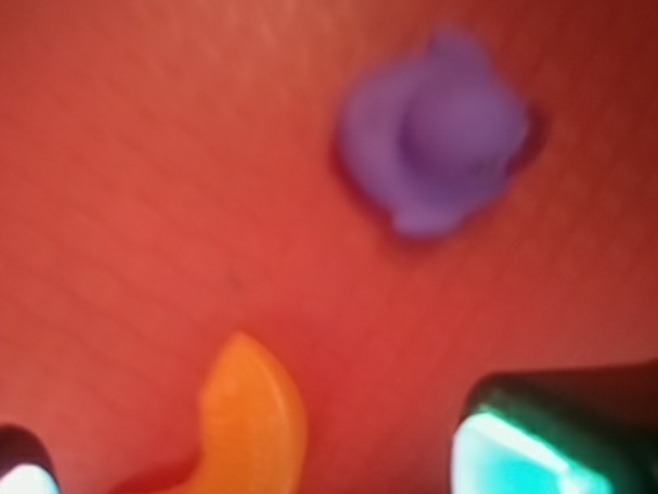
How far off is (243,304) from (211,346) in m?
0.011

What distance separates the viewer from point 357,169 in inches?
3.92

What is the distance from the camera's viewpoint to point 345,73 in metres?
0.107

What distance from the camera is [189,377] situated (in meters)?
0.106

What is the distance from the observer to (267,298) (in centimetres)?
10.8

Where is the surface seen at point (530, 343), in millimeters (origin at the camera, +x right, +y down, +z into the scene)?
(42, 20, 114)

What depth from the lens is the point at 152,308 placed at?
0.345ft

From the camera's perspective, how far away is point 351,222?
109 mm

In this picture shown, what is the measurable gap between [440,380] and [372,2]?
3.07 inches

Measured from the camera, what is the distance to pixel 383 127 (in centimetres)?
9.5

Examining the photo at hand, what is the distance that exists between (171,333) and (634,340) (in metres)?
0.098

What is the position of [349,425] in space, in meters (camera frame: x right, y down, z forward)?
(0.005, 0.037, 0.111)

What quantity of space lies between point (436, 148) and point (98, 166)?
0.213ft

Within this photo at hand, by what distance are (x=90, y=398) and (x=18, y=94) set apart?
64mm

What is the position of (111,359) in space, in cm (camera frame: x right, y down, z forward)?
(-4.5, 2.3, 10.5)

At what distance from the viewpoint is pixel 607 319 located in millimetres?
116

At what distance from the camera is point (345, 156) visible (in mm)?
102
